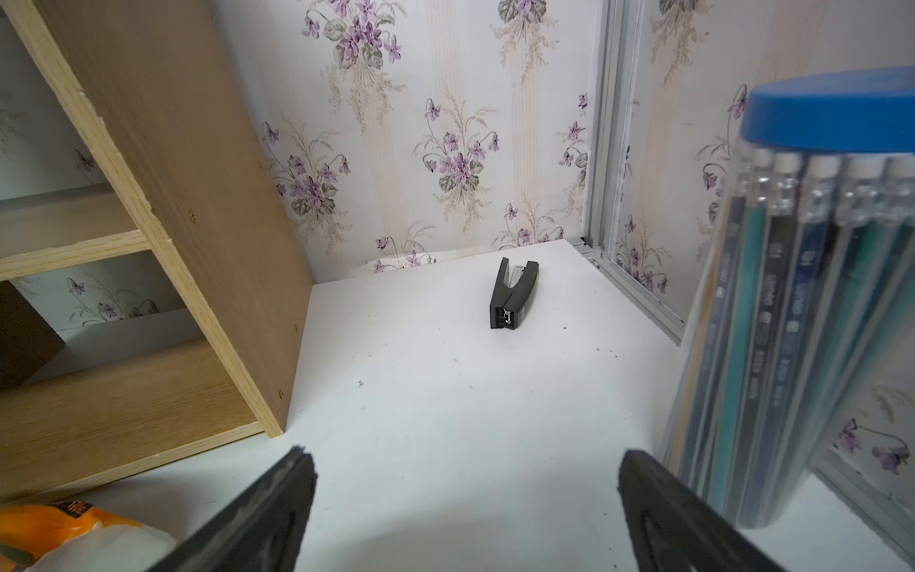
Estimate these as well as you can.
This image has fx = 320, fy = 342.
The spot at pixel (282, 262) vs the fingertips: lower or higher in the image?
Higher
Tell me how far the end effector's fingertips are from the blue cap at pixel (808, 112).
14.9 cm
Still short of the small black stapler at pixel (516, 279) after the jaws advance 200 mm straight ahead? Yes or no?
Yes
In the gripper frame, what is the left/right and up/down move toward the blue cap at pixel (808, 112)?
10.9 cm to the right, 8.8 cm up
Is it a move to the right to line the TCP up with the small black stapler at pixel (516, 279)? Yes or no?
Yes
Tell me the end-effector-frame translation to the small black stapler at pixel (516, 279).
6.8 cm to the right, 8.0 cm down, 28.9 cm forward
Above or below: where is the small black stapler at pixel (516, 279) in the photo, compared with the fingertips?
Above
